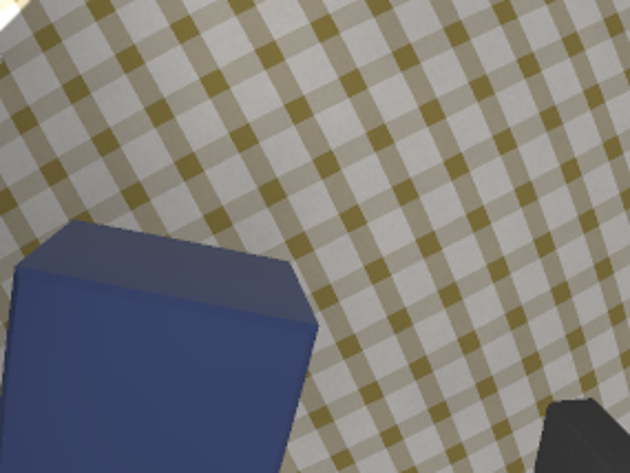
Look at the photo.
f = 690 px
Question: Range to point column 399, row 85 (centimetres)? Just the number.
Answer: 11.5

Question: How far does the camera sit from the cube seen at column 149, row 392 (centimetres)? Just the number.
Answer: 8.0

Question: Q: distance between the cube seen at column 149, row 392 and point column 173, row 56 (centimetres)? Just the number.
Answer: 5.7

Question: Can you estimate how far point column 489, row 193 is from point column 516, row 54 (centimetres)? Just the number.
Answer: 2.5

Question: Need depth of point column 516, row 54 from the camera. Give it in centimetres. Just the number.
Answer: 11.7

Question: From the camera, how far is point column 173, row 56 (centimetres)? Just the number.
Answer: 10.9

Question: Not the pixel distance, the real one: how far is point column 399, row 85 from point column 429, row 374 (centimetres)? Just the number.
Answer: 5.2

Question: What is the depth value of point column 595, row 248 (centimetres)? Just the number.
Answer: 12.6

